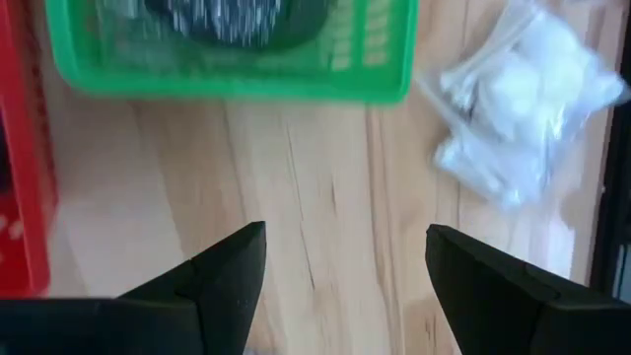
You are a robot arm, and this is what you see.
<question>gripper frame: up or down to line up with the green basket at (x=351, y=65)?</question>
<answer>up</answer>
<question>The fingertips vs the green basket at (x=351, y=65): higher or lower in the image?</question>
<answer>lower</answer>
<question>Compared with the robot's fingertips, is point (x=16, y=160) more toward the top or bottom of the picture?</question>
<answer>top</answer>
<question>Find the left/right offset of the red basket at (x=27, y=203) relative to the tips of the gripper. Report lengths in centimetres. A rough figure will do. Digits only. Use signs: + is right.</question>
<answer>-9</answer>
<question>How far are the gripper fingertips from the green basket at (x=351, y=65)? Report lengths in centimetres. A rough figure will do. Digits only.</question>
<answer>8</answer>
